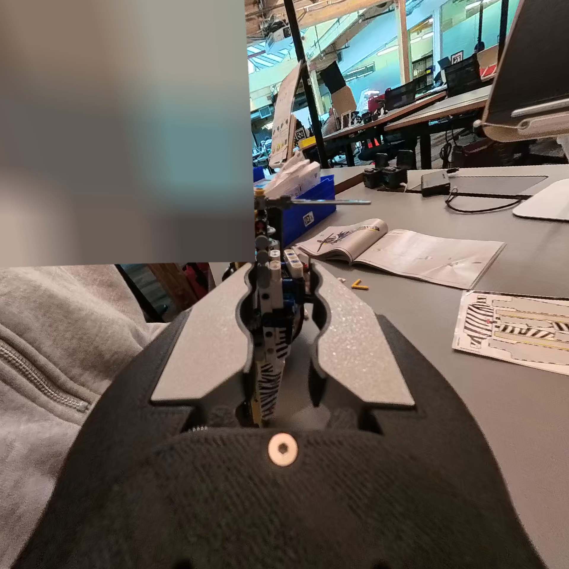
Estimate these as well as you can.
<question>Work out how far the surface at column 278, row 160 is from the camera's viewpoint.</question>
<answer>approx. 1327mm</answer>
<question>Along the viewing direction, how far away is the surface at column 260, row 348?</question>
<answer>approx. 176mm</answer>
<question>Is the surface at column 558, row 20 further back in the scene than the surface at column 215, row 366? Write 1 for yes and 0 for no.</question>
<answer>1</answer>
<question>So how far away from us is the surface at column 322, row 294 in this picture?</question>
<answer>approx. 104mm</answer>
